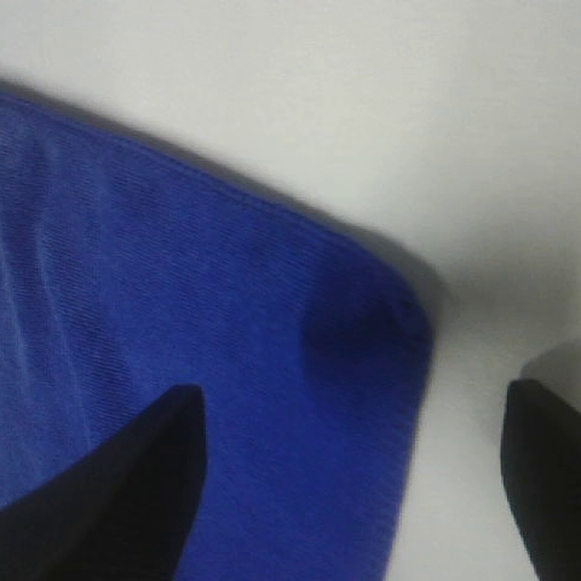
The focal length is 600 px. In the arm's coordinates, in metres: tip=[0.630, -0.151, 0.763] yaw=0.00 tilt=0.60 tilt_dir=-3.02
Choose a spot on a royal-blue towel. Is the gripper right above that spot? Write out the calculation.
Royal-blue towel: pixel (128, 277)
Where the gripper would land: (394, 386)
Gap right in the image ≈ -0.083 m
Gap up in the image ≈ 0.005 m
Image right, in the arm's axes = (cos(yaw), sin(yaw)) = (cos(0.00), sin(0.00)) = (1.000, 0.000)
Image up, in the arm's axes = (-sin(yaw), cos(yaw)) = (0.000, 1.000)
Move = gap right × image right + gap up × image up = -0.083 × (1.000, 0.000) + 0.005 × (0.000, 1.000) = (-0.083, 0.005) m
Goal = tip + move = (0.630, -0.151) + (-0.083, 0.005) = (0.547, -0.146) m
Length of the move = √((-0.083)² + 0.005²) = 0.083 m
Lined up (within 0.02 m)? 0.083 ≥ 0.02, so no
